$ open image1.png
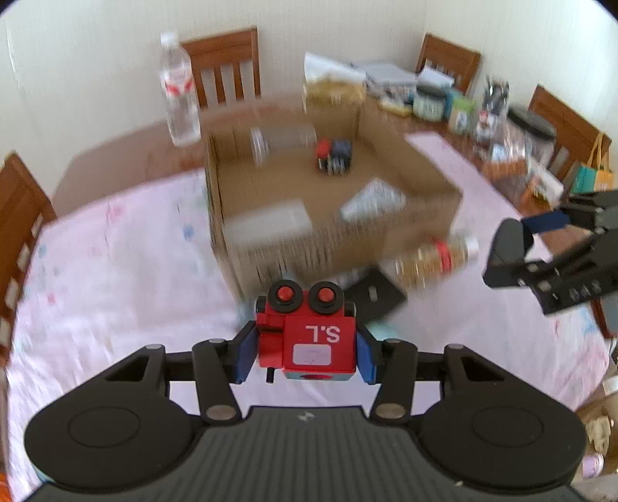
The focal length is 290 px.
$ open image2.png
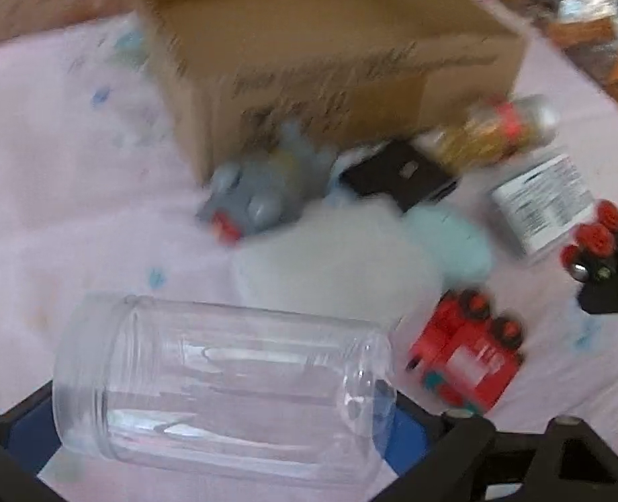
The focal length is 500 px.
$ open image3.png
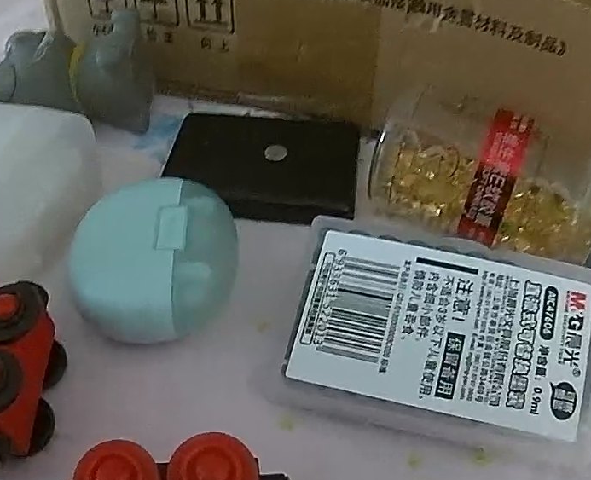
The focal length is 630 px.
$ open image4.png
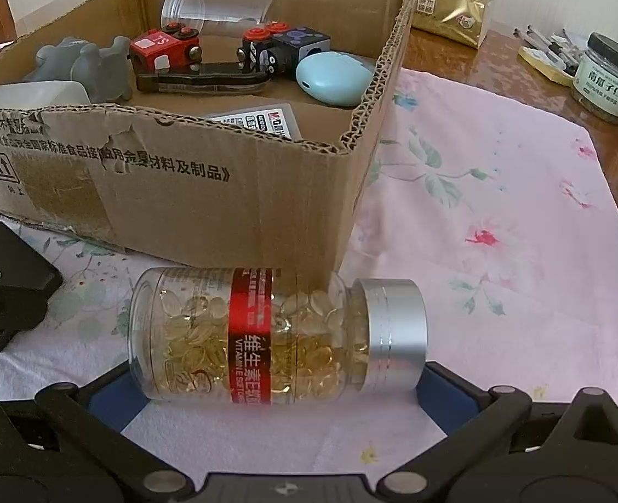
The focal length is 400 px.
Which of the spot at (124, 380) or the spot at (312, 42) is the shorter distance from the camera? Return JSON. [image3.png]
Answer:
{"value": "spot at (124, 380)"}
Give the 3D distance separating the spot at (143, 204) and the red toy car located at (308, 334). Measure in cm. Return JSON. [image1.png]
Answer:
{"value_cm": 35.6}
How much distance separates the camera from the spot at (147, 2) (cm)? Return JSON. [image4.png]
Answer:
{"value_cm": 31.1}
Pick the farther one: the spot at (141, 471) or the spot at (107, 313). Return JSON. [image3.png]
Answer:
{"value": "spot at (107, 313)"}
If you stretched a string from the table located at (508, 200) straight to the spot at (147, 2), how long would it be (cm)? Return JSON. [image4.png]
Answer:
{"value_cm": 34.9}
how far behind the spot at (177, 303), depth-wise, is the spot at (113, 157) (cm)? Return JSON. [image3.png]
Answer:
{"value_cm": 7.0}
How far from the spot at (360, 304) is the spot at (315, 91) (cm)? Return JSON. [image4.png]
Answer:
{"value_cm": 16.0}
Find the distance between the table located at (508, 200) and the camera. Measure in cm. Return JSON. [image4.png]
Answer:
{"value_cm": 22.3}
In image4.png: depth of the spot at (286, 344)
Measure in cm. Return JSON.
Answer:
{"value_cm": 11.7}
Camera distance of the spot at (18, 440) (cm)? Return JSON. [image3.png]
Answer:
{"value_cm": 14.2}
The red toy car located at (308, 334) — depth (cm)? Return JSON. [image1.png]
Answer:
{"value_cm": 13.3}
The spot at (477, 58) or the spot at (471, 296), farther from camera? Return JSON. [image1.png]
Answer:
{"value": "spot at (477, 58)"}
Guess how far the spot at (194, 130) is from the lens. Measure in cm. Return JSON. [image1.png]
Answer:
{"value_cm": 48.0}
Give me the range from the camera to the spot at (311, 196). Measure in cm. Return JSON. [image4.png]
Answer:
{"value_cm": 12.0}
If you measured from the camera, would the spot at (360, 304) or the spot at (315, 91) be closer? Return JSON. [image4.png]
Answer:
{"value": "spot at (360, 304)"}
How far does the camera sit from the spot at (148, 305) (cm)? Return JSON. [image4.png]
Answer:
{"value_cm": 10.9}
